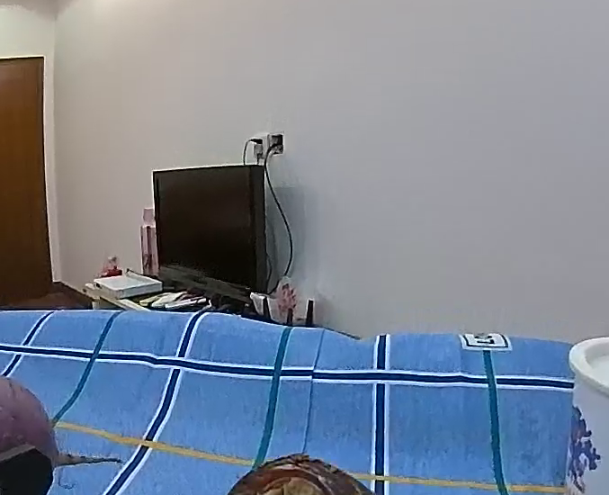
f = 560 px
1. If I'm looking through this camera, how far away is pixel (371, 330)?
approximately 1.694 m
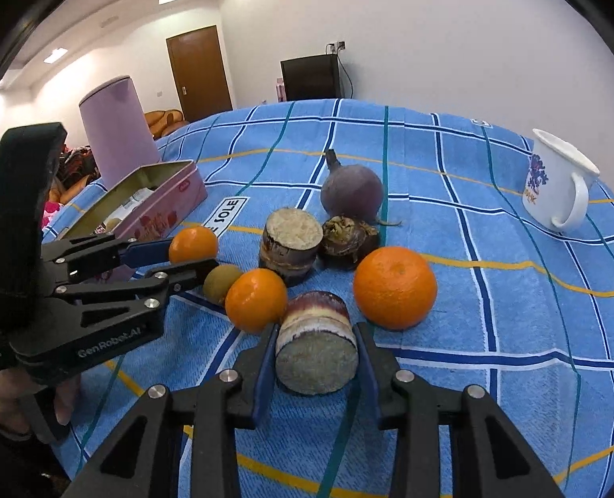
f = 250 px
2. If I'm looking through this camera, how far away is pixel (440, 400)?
approximately 0.061 m
